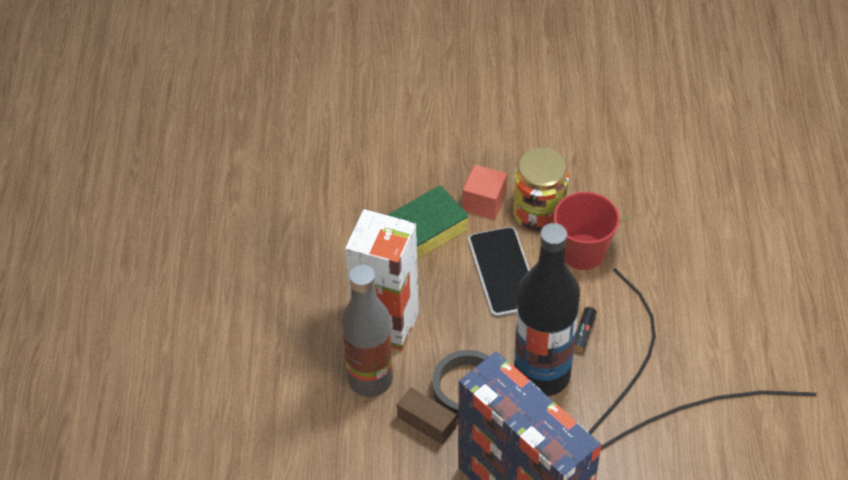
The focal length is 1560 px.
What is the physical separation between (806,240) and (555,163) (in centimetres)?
37.4

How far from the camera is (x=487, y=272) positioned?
215.8 cm

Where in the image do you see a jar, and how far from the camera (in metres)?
(539,187), 2.130 metres

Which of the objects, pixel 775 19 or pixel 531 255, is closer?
pixel 531 255

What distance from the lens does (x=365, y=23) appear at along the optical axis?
2.466 m

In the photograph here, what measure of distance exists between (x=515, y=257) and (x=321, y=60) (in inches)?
19.01

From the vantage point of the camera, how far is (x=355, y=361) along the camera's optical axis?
198.9cm

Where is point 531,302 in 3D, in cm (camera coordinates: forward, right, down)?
(189.8, 13.0, 7.6)

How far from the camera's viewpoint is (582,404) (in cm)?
203.8

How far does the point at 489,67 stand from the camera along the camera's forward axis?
240.5cm

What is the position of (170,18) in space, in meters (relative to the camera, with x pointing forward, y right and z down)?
(2.480, -0.402, -0.351)

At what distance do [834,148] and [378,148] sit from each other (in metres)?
0.669

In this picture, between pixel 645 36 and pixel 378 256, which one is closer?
pixel 378 256

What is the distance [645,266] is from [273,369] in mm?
533

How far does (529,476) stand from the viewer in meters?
1.817

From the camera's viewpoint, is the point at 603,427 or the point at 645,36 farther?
the point at 645,36

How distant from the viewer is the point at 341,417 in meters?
2.031

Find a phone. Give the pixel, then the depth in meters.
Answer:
(499,267), 2.163 meters

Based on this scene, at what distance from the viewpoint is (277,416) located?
203.4 cm
